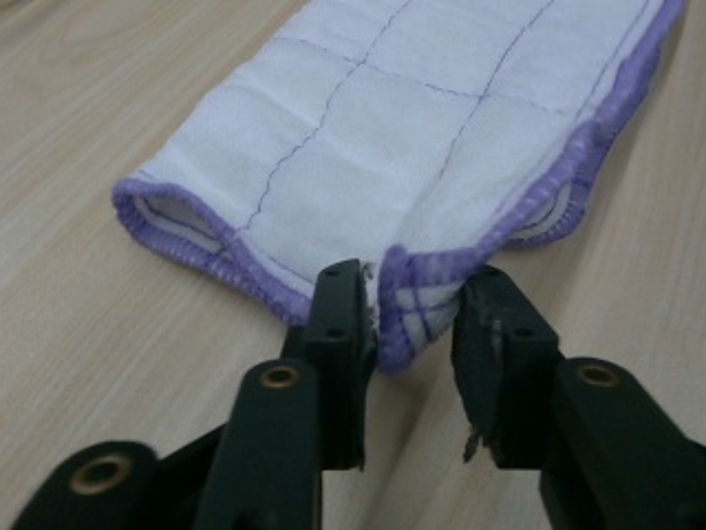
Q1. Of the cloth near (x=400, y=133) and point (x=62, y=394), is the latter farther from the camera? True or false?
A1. False

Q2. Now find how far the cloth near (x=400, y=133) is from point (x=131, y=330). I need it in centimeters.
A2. About 9.5 centimeters

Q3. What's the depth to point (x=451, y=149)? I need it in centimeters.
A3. About 14.1 centimeters

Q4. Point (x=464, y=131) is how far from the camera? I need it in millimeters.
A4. About 142 millimeters

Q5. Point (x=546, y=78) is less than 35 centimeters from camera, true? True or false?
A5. True

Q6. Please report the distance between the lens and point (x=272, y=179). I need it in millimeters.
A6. About 135 millimeters

